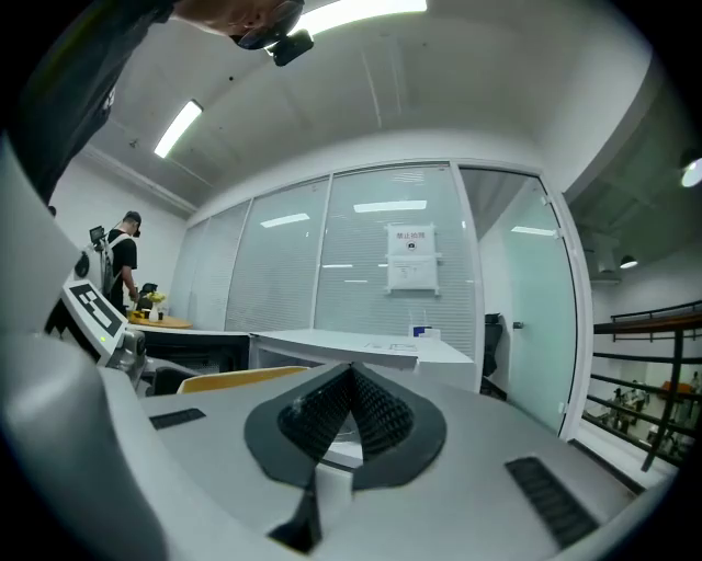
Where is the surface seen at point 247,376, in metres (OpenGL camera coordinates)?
(-0.139, -0.126, -0.183)

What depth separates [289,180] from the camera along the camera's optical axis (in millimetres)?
1646

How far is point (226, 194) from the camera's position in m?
2.057

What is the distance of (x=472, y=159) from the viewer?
1.056m

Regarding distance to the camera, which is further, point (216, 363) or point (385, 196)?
point (385, 196)

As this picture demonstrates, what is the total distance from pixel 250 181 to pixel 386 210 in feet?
6.637

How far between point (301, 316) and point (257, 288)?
0.566m

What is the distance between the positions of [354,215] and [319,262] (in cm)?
46.7

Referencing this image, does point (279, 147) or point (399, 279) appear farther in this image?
point (279, 147)

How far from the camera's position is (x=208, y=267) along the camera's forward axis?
1783 mm

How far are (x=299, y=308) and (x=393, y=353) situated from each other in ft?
3.615

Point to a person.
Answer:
(121, 263)

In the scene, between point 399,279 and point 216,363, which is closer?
point 216,363

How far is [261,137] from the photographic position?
187.3 cm

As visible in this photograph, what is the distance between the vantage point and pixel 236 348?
28.5 centimetres

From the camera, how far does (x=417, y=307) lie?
98.6 cm

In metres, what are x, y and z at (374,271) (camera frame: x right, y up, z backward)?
(0.156, 0.074, -1.119)

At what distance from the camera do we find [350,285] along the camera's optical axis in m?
1.152
